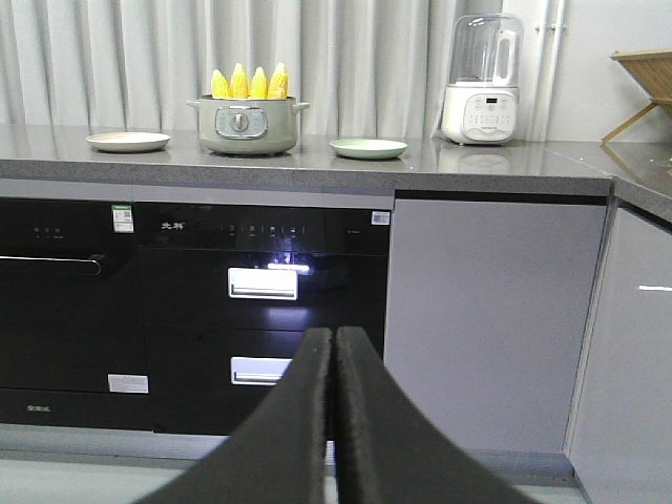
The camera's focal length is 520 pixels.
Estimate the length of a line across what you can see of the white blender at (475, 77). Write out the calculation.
Actual span ≈ 21.3 cm
Edges: (449, 75), (517, 81)
Span in pixels = √((517 − 449)² + (81 − 75)²) = 68 px
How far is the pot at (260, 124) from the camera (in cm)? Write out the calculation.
Actual span ≈ 22.8 cm
Edges: (200, 123), (297, 126)
Span in pixels = √((297 − 200)² + (126 − 123)²) = 97 px
Distance from the camera = focal length × actual span / span in pixels = 520 × 22.8 / 97 = 122.2 cm
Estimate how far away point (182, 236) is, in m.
1.191
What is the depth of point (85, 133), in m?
1.580
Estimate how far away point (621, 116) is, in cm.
166.1
